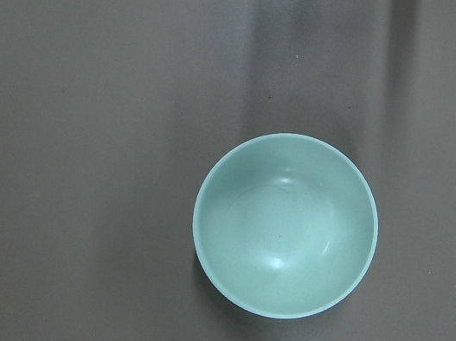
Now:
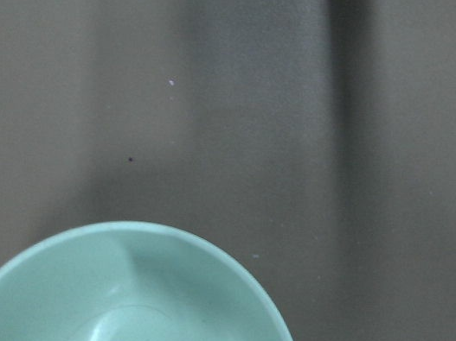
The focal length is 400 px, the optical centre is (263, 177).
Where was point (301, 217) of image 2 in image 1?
[362, 139]
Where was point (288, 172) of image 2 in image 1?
[358, 113]
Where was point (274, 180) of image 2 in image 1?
[349, 117]
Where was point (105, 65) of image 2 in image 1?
[258, 41]
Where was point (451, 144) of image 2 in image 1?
[449, 108]
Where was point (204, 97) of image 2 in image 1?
[314, 66]
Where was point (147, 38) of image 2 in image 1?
[284, 28]
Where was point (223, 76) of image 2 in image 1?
[326, 55]
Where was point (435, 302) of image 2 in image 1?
[430, 192]
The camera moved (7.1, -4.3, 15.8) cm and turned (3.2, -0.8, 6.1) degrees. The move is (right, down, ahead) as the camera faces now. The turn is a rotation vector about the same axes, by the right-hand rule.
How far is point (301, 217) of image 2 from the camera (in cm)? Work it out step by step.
Match in image 1: (362, 139)
Lens distortion: small
Without the rotation = (362, 139) rotated by (-3.2, 0.8, -6.1) degrees = (364, 151)
Parallax in y = 151 - 217 = -66 px
Pixels from centre = 151 - 177 = -26 px
Depth = (focal length * move down - pixels from centre * move ahead) / parallax = (400 * (-4.3) - (-26) * 15.8) / (-66) = (-1720 - (-410.8)) / (-66) = -1309.2 / (-66) = 19.8 cm
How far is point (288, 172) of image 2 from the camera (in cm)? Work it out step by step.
Match in image 1: (358, 113)
Lens distortion: small
Without the rotation = (358, 113) rotated by (-3.2, 0.8, -6.1) degrees = (357, 126)
Parallax in x = 357 - 288 = 69 px
Pixels from centre = 357 - 263 = 94 px
Depth = (focal length * move right - pixels from centre * move ahead) / parallax = (400 * 7.1 - 94 * 15.8) / 69 = (2840 - 1485.2) / 69 = 1354.8 / 69 = 19.6 cm
